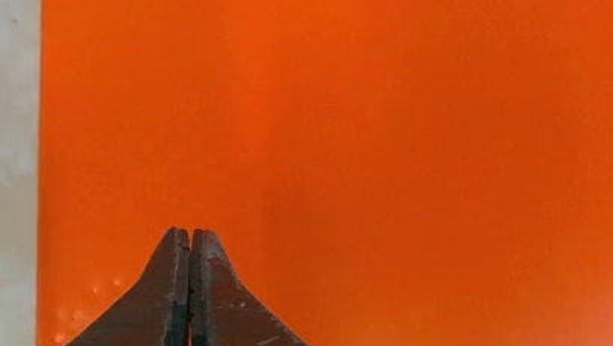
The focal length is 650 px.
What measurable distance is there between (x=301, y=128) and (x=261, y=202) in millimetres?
36

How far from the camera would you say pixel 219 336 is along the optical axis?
86 mm

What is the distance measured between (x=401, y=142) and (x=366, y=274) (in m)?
0.06

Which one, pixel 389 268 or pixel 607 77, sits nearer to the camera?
pixel 389 268

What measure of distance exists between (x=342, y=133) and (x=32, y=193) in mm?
144

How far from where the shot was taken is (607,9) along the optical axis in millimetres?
300

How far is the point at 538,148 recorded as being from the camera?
0.29 m

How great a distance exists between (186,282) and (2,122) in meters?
0.22

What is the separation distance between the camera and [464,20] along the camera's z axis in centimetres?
28.9

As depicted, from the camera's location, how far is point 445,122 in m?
0.28

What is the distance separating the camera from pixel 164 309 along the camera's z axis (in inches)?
3.78

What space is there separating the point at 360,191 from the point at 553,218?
0.08 meters

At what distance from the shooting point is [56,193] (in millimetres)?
270

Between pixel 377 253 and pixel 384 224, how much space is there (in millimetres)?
12

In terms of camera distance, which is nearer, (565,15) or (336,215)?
(336,215)

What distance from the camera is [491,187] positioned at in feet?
0.92

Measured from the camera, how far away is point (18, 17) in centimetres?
29.7

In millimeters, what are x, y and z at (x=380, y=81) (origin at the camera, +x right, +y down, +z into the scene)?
(30, -38, 283)

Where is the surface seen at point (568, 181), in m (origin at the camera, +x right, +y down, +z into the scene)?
(0.104, 0.003, 0.286)

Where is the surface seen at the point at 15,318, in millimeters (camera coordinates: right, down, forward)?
(-132, 66, 279)
